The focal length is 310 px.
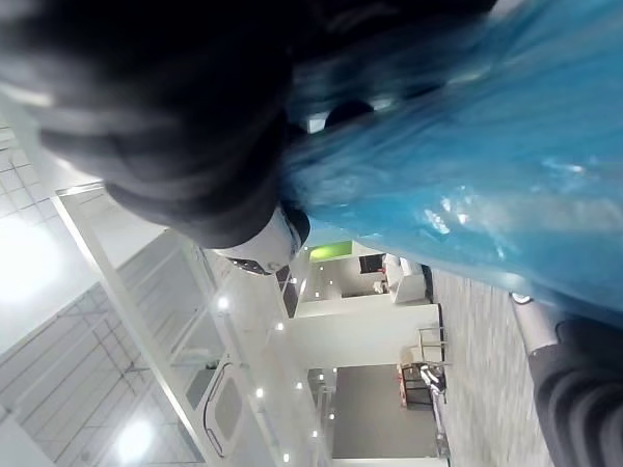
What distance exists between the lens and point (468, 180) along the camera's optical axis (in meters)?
0.140

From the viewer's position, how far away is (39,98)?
0.060 meters

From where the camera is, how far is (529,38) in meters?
0.120

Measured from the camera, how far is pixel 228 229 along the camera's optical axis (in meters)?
0.098

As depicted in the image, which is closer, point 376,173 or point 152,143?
point 152,143

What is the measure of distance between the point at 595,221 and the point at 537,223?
0.090ft

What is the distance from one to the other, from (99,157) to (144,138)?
0.043 feet

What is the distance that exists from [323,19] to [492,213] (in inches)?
4.08

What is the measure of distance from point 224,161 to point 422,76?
0.078 metres

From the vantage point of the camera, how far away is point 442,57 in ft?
0.343

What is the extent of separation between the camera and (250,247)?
117 mm

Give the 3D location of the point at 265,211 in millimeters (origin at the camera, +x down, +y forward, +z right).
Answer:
(-7, 102, -15)

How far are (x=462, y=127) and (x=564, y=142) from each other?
36 millimetres

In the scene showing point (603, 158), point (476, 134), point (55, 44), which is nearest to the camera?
point (55, 44)

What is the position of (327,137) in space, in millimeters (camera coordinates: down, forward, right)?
(-37, 121, 6)

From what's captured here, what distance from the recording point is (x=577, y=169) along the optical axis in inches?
4.22

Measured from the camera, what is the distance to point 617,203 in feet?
0.293

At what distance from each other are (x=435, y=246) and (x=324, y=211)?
6.0 centimetres

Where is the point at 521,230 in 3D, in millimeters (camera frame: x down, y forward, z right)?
(-1, 133, 87)

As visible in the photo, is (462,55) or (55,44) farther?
(462,55)

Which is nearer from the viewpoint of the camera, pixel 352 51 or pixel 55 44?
pixel 55 44

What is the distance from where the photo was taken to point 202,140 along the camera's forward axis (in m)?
0.070

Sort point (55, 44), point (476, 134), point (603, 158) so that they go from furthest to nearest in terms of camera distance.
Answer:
point (476, 134) > point (603, 158) > point (55, 44)
